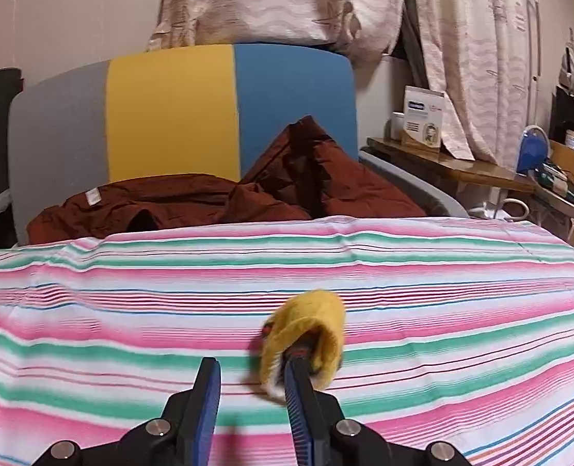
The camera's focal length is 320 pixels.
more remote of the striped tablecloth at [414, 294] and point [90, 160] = point [90, 160]
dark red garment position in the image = [238, 201]
